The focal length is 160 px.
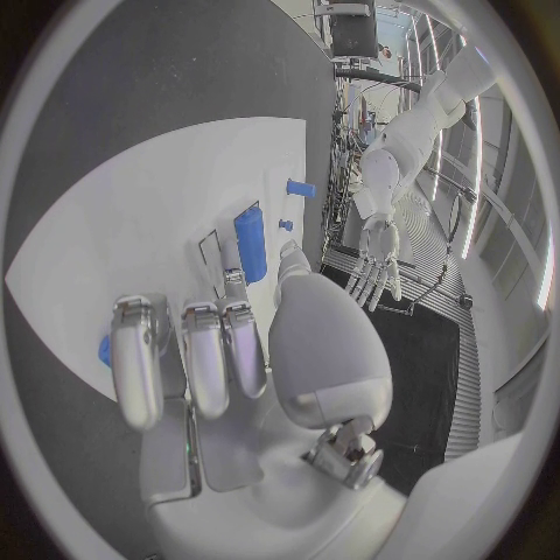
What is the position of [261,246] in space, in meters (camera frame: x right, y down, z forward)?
(-0.013, -0.027, 0.158)

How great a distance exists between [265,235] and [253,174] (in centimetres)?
7.0

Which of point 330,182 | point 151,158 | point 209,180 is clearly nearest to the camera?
point 151,158

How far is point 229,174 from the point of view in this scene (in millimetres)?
132

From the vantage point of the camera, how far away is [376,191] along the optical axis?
256 millimetres

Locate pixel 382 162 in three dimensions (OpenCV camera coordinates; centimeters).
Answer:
(20.5, -18.0, 22.9)

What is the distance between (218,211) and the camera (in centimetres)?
13.3

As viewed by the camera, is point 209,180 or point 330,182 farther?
point 330,182

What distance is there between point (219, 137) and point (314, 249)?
539 mm

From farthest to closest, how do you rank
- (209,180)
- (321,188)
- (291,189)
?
(321,188) > (291,189) > (209,180)

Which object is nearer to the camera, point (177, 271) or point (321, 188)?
point (177, 271)

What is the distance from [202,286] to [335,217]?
2.629ft

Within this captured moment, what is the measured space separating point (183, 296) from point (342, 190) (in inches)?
30.87

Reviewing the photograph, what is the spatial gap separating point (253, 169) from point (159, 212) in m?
0.111

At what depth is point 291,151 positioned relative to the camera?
0.223 metres

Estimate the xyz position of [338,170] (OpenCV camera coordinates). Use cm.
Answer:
(28.7, -39.2, 61.1)

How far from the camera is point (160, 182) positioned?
0.264 ft

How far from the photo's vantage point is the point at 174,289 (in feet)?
0.362

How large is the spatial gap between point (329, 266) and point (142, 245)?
130.5 cm

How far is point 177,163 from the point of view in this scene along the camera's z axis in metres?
0.087

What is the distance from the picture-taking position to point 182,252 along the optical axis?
110mm

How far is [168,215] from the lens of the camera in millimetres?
92

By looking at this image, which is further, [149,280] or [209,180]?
[209,180]
